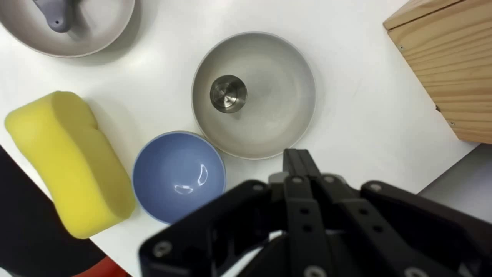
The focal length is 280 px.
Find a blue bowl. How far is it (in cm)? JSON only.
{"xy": [177, 177], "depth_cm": 51.3}
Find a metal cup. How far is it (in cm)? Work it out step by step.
Position in the image: (228, 94)
Endpoints: (228, 75), (228, 113)
Apparent span = 113 - 75 = 38 px
Real span: about 6.1 cm
Distance from the camera = focal length * real span / apparent span = 280 * 6.1 / 38 = 44.9 cm
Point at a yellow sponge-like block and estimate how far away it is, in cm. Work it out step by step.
Position in the image: (57, 153)
Endpoints: (37, 99), (112, 225)
Apparent span = sqrt((112 - 37)^2 + (225 - 99)^2) = 147 px
Real span: about 21.1 cm
Distance from the camera = focal length * real span / apparent span = 280 * 21.1 / 147 = 40.2 cm
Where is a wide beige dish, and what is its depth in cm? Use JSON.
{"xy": [280, 96], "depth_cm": 53.8}
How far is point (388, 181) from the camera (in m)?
0.591
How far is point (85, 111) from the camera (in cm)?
48.1
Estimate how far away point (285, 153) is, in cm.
16.4
